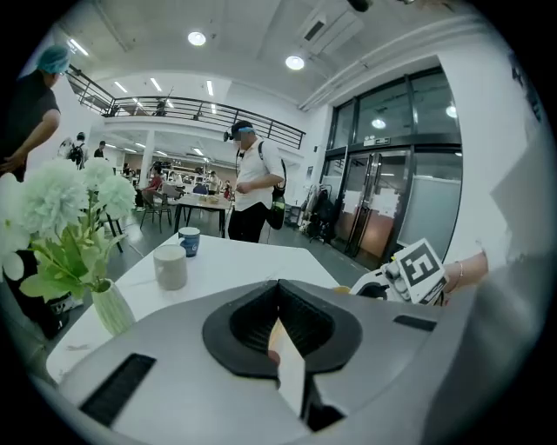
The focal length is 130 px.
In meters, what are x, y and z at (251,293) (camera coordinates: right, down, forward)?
(-0.016, 0.052, 0.080)

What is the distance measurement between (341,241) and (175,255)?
3.228 metres

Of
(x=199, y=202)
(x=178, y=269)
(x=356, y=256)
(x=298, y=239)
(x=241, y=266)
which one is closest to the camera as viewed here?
(x=178, y=269)

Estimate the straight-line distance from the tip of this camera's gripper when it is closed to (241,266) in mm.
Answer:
379

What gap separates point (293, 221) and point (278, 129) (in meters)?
3.181

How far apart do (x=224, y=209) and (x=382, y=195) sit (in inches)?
108.66

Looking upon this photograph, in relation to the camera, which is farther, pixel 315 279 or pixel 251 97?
pixel 251 97

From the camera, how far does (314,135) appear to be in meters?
3.793

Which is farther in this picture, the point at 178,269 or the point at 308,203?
the point at 308,203

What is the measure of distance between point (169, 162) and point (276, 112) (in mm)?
4005

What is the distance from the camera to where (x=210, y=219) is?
2919 millimetres

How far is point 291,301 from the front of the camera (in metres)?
0.084

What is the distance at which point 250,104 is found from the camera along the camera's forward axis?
3437 mm

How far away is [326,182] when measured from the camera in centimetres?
354.8

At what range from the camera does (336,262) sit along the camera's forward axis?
2.287m

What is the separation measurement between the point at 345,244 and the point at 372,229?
2.341 ft

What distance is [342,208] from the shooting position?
300.2cm

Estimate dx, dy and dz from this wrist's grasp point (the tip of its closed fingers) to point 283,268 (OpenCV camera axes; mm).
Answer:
(20, 149, 382)

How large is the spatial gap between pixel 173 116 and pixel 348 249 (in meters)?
6.106

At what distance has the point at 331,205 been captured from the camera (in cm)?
301.7

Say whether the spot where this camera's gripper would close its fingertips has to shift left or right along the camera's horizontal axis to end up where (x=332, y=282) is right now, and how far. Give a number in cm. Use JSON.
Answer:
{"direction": "right", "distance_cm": 20.4}

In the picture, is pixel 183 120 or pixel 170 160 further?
pixel 170 160

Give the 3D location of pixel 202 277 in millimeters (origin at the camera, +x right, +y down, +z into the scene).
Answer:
(-214, 179, 333)

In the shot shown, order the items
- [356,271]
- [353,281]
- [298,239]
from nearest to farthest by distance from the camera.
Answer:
[353,281]
[356,271]
[298,239]

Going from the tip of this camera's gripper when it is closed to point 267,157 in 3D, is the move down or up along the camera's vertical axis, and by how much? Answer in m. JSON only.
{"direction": "up", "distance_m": 0.463}

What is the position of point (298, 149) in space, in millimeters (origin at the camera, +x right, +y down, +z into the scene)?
(782, -2402, 4314)

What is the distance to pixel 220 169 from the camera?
4.595 metres
